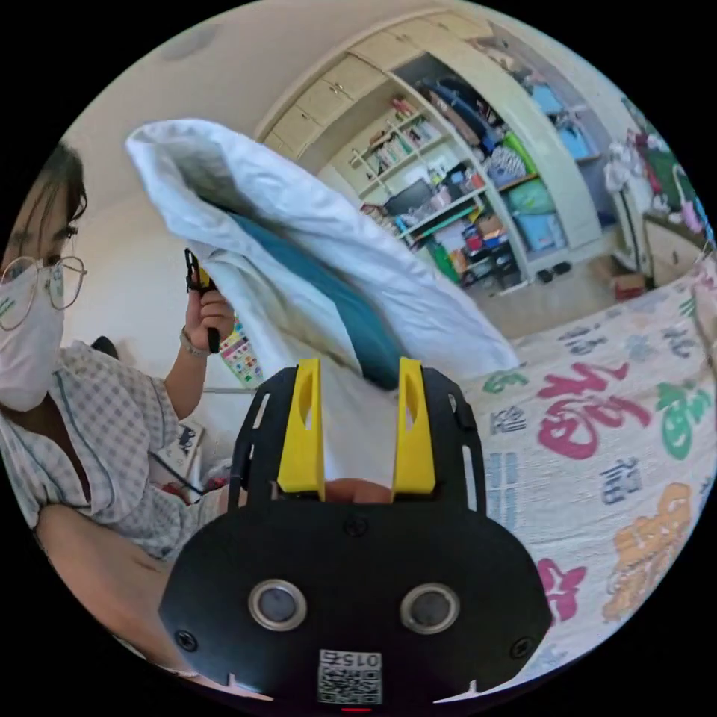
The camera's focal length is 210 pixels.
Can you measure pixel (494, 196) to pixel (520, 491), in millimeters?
The distance is about 2039 millimeters.

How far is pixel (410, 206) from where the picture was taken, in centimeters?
Depth: 176.3 centimeters.

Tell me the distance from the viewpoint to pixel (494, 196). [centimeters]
117.8 centimeters.

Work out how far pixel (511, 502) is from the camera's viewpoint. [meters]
That's 0.235 meters.

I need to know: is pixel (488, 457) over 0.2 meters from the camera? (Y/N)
Y

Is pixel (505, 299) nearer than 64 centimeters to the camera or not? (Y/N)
N

